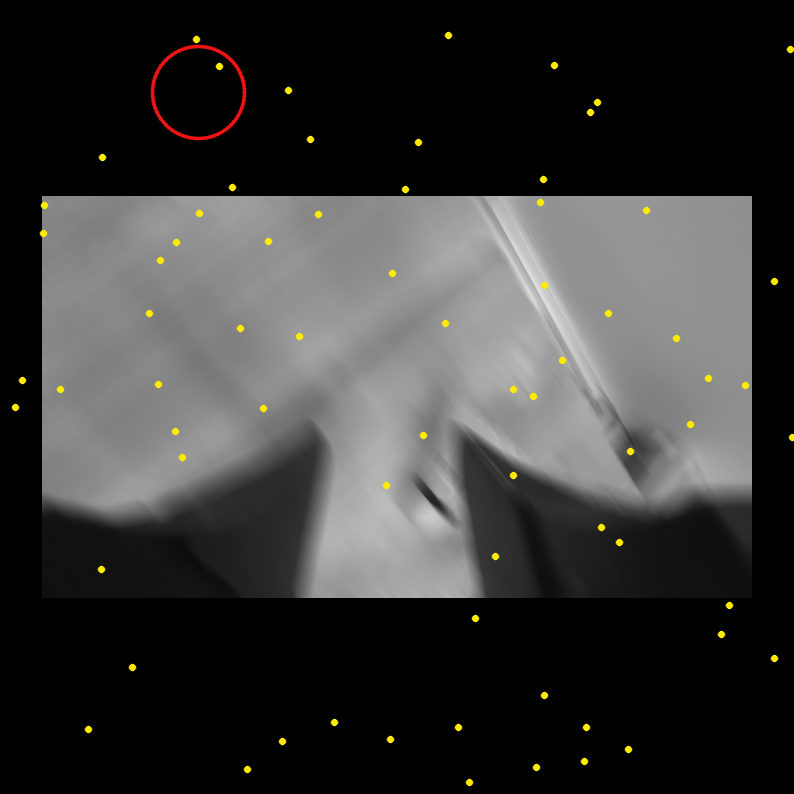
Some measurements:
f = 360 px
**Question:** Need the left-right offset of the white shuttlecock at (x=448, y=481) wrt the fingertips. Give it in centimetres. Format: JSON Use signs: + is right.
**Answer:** {"right_cm": 3.9}

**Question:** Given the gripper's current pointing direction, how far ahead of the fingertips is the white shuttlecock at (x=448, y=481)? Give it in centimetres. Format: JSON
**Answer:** {"answer_cm": 1.5}

